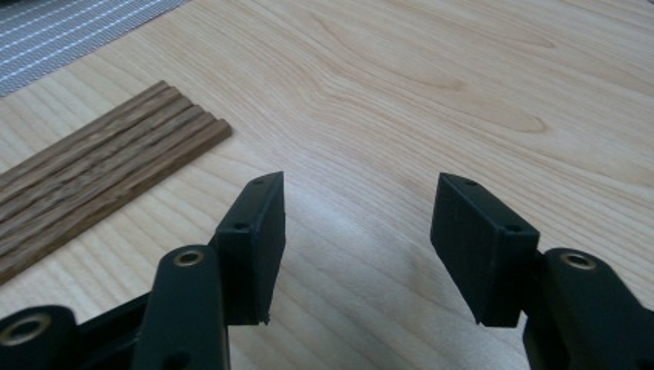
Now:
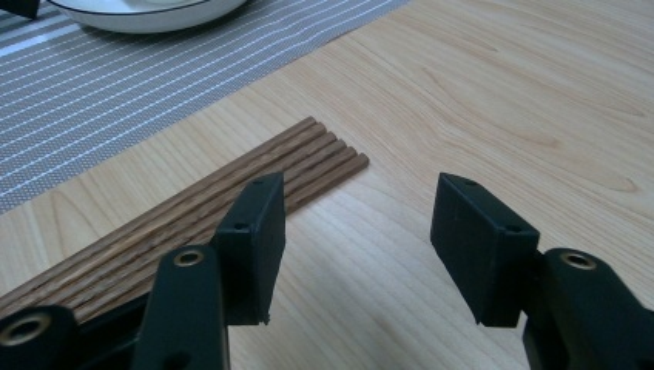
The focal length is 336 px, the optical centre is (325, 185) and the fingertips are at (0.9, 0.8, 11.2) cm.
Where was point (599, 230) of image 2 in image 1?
[504, 180]
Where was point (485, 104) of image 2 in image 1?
[381, 48]
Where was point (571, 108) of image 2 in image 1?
[478, 45]
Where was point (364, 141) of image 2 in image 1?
[231, 103]
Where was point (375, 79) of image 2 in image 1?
[253, 31]
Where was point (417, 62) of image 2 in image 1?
[305, 8]
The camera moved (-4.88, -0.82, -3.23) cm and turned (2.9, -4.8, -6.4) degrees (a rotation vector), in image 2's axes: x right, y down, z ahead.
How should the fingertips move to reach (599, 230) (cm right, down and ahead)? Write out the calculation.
Match in image 1: (504, 180)
Lens distortion: small
Corrected for the turn = (504, 180) rotated by (-2.9, 4.8, 6.4) degrees = (541, 220)
Disparity in x = 541 - 599 = -58 px
Pixels from centre = 541 - 325 = 216 px
Depth = (focal length · move right - pixels from centre · move ahead) / disparity = (336 · (-4.88) - 216 · (-3.23)) / (-58) = (-1639.68 - (-697.68)) / (-58) = -942 / (-58) = 16.2 cm
Right of the camera ≈ 13.4 cm
Down from the camera ≈ 2.2 cm
Offset = (right, down, depth) - fingertips = (13.4, 2.2, 16.2) - (0.9, 0.8, 11.2) = (12.5, 1.4, 5.0) cm
Between the fingers? no
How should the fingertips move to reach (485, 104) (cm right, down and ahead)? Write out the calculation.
Match in image 1: (381, 48)
Lens distortion: small
Corrected for the turn = (381, 48) rotated by (-2.9, 4.8, 6.4) degrees = (423, 74)
Disparity in x = 423 - 485 = -62 px
Pixels from centre = 423 - 325 = 98 px
Depth = (focal length · move right - pixels from centre · move ahead) / disparity = (336 · (-4.88) - 98 · (-3.23)) / (-62) = (-1639.68 - (-316.54)) / (-62) = -1323.14 / (-62) = 21.3 cm
Right of the camera = (x - centre x) · depth / focal length = (485 - 325) · 21.3 / 336 = 10.1 cm
Down from the camera = (y - centre y) · depth / focal length = (104 - 185) · 21.3 / 336 = -5.1 cm
Offset = (right, down, depth) - fingertips = (10.1, -5.1, 21.3) - (0.9, 0.8, 11.2) = (9.2, -5.9, 10.1) cm
Between the fingers? no
